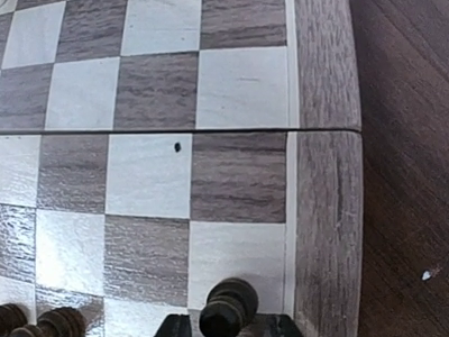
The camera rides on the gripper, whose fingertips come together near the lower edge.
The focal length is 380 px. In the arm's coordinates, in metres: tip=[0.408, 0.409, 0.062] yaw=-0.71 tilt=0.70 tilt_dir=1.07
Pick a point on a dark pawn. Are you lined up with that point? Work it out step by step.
Dark pawn: at (231, 307)
Going straight down, the gripper lands at: (227, 333)
Offset right in the picture ≈ 0.001 m
Offset up in the picture ≈ 0.008 m
Picture right, in the arm's axes = (cos(yaw), sin(yaw)) = (cos(-0.71), sin(-0.71)) = (0.758, -0.652)
Picture up, in the arm's axes = (-sin(yaw), cos(yaw)) = (0.652, 0.758)
Move = offset right × picture right + offset up × picture up = 0.001 × (0.758, -0.652) + 0.008 × (0.652, 0.758) = (0.006, 0.005) m
New position = tip + move = (0.408, 0.409) + (0.006, 0.005) = (0.414, 0.414) m
Length of the move = √(0.006² + 0.005²) = 0.008 m
Lined up (within 0.02 m)? 0.008 < 0.02, so yes
